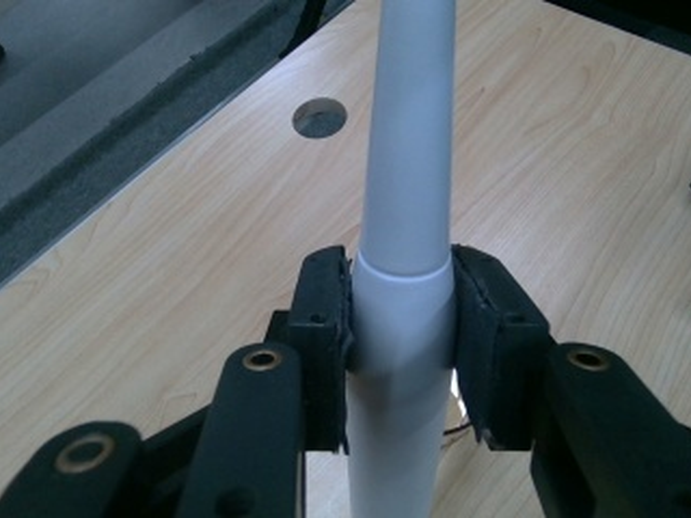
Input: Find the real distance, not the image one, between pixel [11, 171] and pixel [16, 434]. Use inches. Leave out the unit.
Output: 46.8
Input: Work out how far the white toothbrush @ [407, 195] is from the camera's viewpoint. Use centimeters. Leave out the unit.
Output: 8.3
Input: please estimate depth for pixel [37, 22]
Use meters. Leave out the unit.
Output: 1.536
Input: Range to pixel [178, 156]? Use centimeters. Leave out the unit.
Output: 41.7
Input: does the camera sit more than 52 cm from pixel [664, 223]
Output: no
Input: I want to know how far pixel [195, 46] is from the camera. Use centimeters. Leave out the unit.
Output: 139.1
